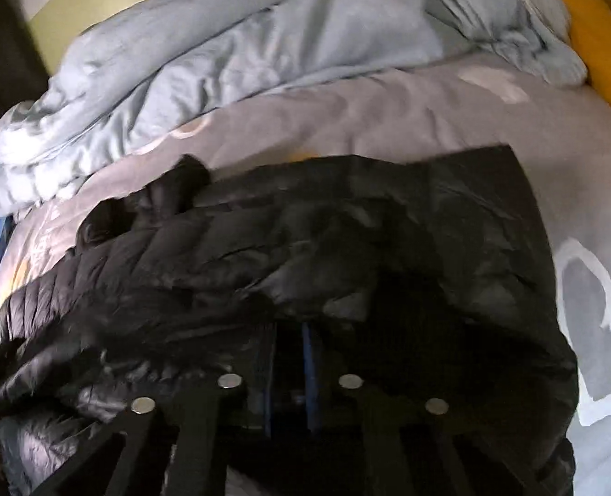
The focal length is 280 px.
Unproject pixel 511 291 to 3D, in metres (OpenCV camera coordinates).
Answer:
(0.086, 0.017, 0.094)

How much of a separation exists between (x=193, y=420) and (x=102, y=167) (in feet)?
1.780

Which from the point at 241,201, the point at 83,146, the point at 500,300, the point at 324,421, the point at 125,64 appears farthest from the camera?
the point at 83,146

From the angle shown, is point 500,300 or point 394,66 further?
point 394,66

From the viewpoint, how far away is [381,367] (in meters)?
0.102

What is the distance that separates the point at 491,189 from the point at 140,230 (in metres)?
0.231

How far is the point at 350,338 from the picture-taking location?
11.1cm

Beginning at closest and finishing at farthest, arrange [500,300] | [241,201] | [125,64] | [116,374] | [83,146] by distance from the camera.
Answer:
[500,300] → [116,374] → [241,201] → [125,64] → [83,146]

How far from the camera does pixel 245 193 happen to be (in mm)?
192

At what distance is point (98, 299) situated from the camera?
0.155m

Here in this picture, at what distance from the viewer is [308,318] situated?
0.119 m

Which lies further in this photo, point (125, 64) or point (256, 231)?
point (125, 64)

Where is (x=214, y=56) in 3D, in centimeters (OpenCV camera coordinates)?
(-12.8, -28.4, 32.9)

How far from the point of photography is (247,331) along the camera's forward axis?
0.121 m

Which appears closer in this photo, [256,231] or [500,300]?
[500,300]

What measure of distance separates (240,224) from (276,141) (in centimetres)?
17.0

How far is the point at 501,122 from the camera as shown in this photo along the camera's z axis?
22.6 centimetres

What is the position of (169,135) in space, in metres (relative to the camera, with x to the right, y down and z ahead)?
(-0.215, -0.182, 0.388)

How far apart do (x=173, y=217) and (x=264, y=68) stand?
0.280 meters

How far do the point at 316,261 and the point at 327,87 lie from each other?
317mm

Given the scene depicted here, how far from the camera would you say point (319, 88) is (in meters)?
0.345

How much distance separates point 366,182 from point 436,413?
13.0 cm

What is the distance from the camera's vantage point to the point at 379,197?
0.150 m
